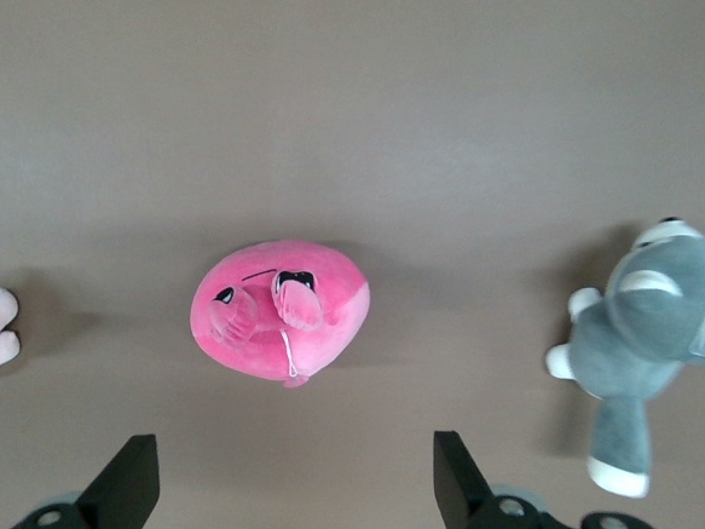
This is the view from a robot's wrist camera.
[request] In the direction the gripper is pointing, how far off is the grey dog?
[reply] 27.7 cm.
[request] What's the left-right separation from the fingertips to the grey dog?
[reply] Right: 31.5 cm.
